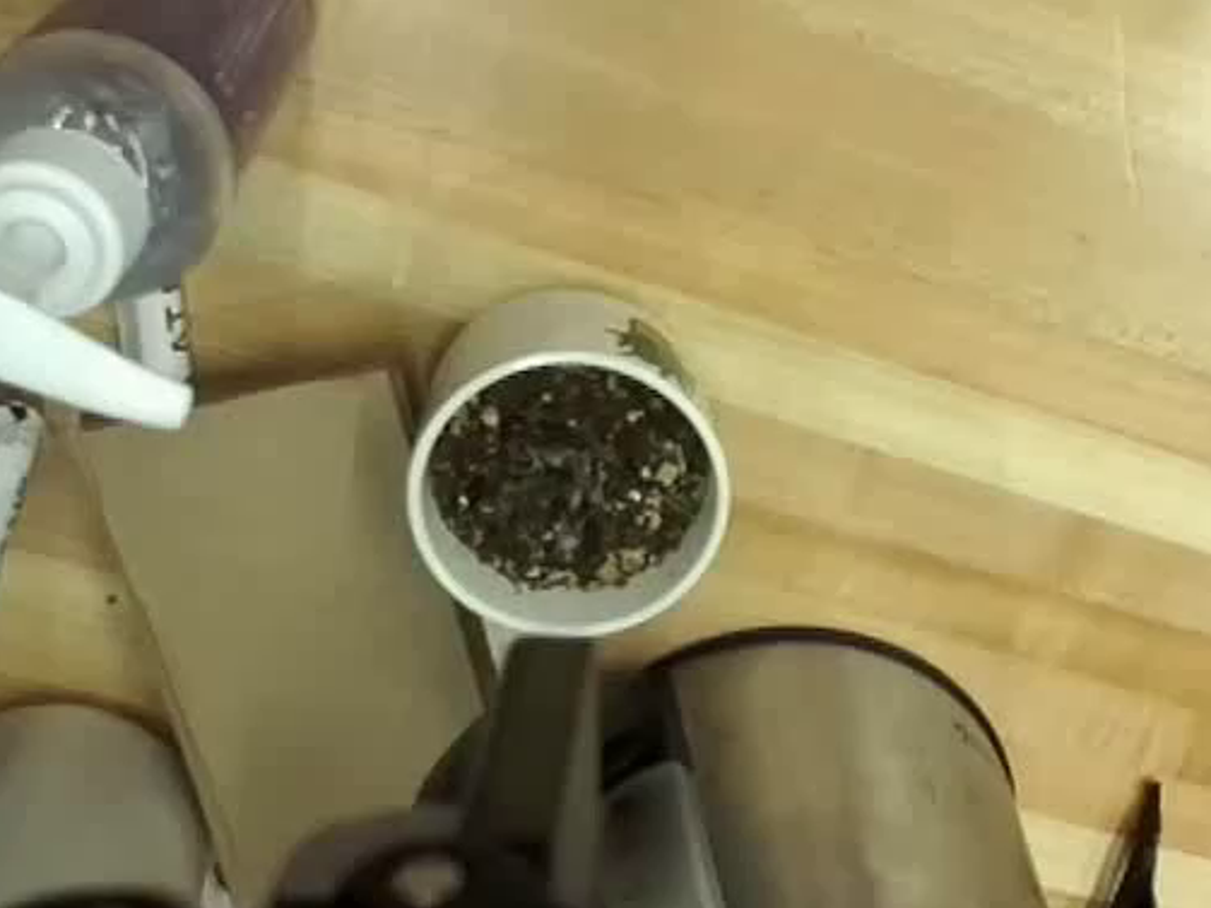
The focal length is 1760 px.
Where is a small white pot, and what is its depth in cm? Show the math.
Pixel: (559, 326)
Opposite edges: (483, 314), (631, 628)
Size in the image = √((631 - 483)² + (628 - 314)²) = 347 px
Physical size ≈ 9.0 cm
Distance from the camera = focal length × physical size / size in the image = 1760 × 9.0 / 347 = 45.6 cm
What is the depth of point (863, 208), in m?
0.47
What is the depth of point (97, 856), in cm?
45.9
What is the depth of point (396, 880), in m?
0.11
